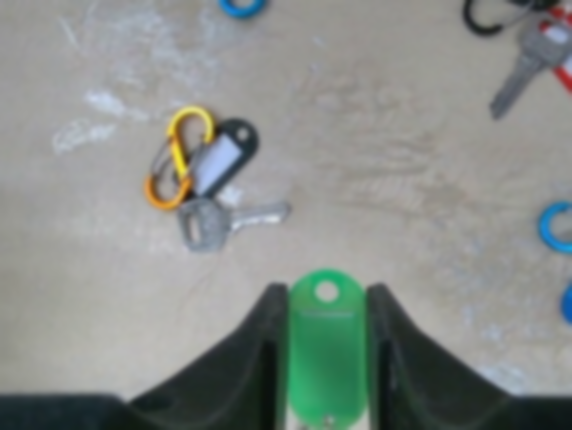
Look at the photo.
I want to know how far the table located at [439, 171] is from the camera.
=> 260 mm
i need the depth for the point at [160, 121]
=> 281 mm
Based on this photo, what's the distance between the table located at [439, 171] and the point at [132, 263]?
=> 154 mm
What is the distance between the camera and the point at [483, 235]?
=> 255 mm
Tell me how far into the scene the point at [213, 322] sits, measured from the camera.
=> 274 mm
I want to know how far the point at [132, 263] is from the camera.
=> 281 mm
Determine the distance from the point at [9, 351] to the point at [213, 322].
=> 105 mm
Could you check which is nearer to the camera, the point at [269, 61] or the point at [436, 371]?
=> the point at [436, 371]
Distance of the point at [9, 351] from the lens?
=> 289 mm
